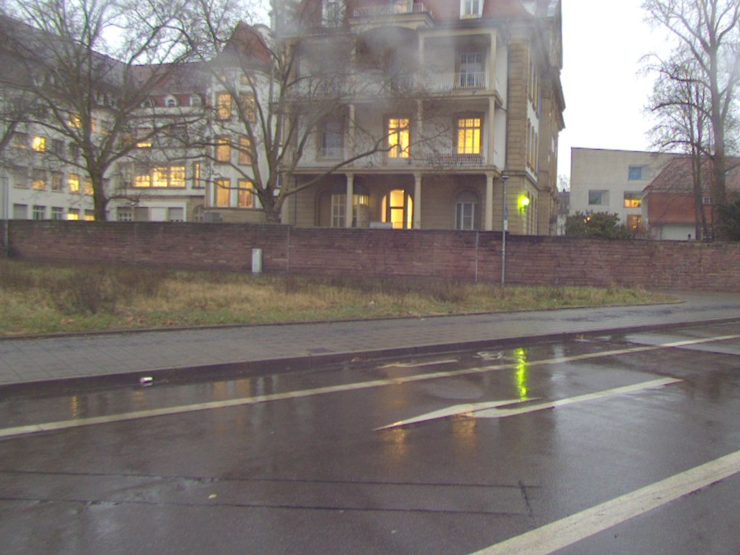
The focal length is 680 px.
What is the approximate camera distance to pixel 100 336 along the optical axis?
10.7 meters

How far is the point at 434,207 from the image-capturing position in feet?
144

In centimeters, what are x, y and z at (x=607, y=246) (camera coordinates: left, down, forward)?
(-1076, -136, 2999)

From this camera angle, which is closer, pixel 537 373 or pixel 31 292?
pixel 537 373

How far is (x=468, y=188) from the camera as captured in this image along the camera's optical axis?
143ft

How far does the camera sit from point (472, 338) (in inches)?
470

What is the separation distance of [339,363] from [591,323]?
23.9 feet

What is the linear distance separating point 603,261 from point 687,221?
41.2 metres

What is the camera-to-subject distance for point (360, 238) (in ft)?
105

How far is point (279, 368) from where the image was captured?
31.3 feet

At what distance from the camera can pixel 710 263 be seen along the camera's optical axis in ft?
101

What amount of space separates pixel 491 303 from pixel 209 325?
818cm

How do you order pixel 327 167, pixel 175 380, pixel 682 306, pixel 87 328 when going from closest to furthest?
pixel 175 380, pixel 87 328, pixel 682 306, pixel 327 167

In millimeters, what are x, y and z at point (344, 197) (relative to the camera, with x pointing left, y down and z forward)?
(1579, -4918, 43234)

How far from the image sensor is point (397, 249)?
3138 centimetres

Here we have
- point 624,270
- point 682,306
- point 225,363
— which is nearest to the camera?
point 225,363

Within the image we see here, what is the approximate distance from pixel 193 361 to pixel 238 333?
97.9 inches

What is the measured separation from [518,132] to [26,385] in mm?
37954

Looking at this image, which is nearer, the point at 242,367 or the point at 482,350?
the point at 242,367

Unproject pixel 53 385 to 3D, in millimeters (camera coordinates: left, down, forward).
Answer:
(3541, 1168, 7877)

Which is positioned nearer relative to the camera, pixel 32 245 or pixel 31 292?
pixel 31 292

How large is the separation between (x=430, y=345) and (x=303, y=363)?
8.16 feet

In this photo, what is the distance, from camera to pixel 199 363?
893cm
